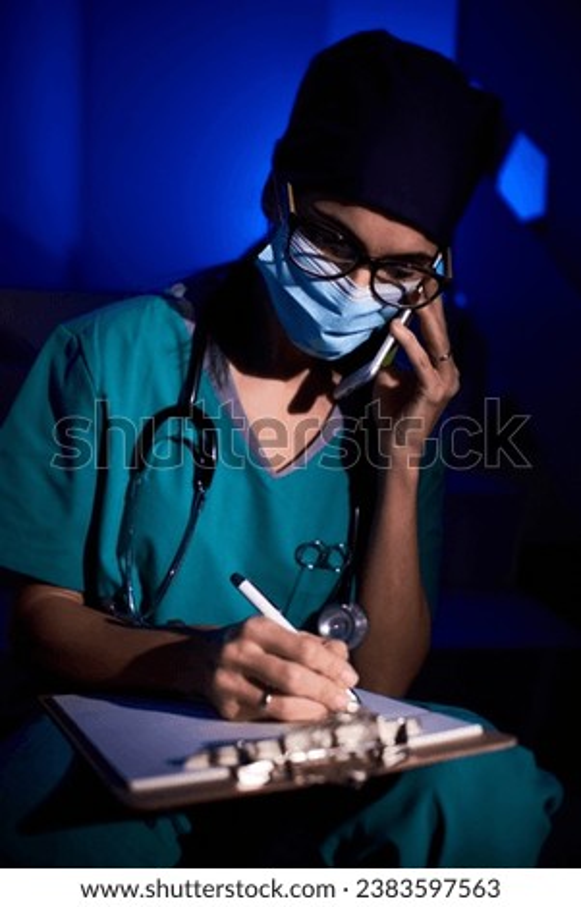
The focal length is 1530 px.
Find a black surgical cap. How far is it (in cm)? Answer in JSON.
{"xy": [390, 132], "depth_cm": 127.5}
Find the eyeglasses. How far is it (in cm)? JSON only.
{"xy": [350, 257], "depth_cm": 128.6}
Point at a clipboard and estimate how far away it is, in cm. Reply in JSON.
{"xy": [253, 751], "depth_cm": 99.0}
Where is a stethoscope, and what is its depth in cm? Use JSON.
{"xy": [203, 473], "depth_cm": 126.8}
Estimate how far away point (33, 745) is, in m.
1.117
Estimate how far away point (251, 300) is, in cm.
138.2
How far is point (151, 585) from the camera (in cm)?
127.2
